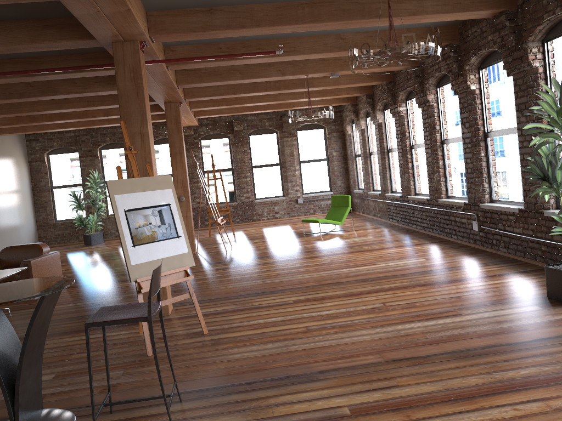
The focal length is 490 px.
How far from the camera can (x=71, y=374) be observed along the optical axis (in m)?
3.99

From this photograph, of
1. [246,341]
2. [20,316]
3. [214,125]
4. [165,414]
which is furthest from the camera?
[214,125]

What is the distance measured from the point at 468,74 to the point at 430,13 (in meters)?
1.84

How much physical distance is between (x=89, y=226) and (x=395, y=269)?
10.0 m

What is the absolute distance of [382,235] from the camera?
964 cm

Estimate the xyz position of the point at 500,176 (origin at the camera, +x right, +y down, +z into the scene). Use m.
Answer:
(3.14, -0.16, 6.94)

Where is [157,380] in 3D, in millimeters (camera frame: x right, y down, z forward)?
(-938, 1462, 3685)

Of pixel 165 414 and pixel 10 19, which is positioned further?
pixel 10 19

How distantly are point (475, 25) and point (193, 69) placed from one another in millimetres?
4484

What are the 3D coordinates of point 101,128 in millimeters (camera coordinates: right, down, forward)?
(-5237, -1741, 14208)

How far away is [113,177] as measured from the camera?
14.5 metres

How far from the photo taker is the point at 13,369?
303cm

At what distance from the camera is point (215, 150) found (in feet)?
48.6

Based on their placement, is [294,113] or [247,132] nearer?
[294,113]

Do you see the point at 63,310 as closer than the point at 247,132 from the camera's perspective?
Yes

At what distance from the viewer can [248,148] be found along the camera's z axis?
1479cm

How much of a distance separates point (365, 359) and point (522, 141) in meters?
3.88

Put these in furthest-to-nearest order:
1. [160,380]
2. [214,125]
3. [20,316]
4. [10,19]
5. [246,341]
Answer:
[214,125] → [20,316] → [10,19] → [246,341] → [160,380]

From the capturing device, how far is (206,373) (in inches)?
147

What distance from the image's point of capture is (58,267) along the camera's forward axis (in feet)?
25.8

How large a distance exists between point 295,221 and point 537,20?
30.5 ft

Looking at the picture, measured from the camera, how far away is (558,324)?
397 cm

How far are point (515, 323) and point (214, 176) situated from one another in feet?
31.7
